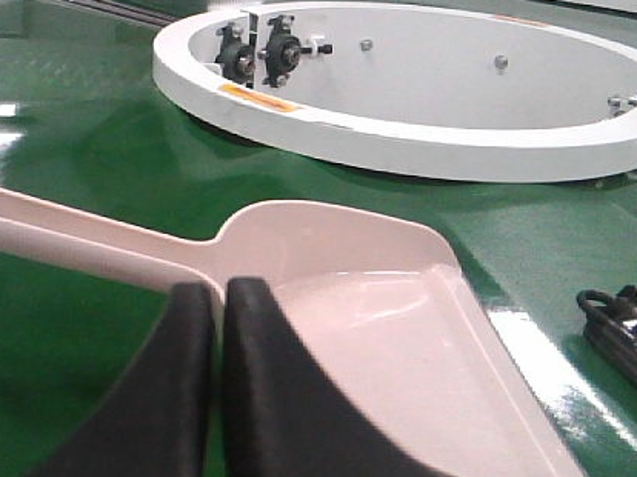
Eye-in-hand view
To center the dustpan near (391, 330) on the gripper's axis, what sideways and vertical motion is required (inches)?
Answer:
right: 4 in and down: 7 in
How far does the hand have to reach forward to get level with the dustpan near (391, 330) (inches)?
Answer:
about 10 in
